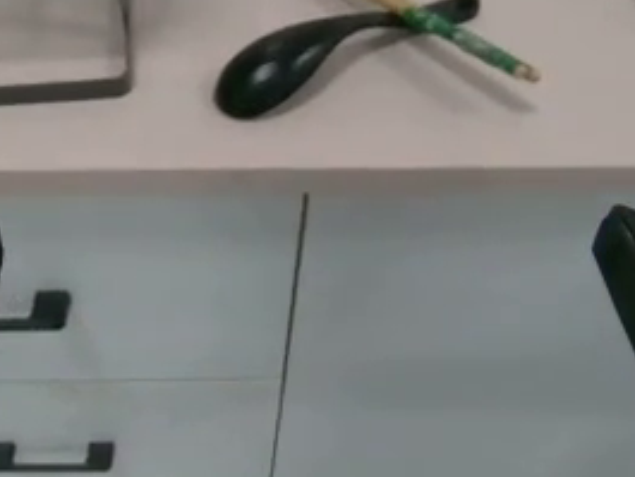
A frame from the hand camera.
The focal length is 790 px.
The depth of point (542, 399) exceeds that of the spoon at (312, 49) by 22.2 centimeters.
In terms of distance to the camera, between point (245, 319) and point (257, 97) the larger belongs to point (245, 319).
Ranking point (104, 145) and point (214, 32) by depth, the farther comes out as point (214, 32).
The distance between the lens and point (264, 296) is 45.1 centimeters.
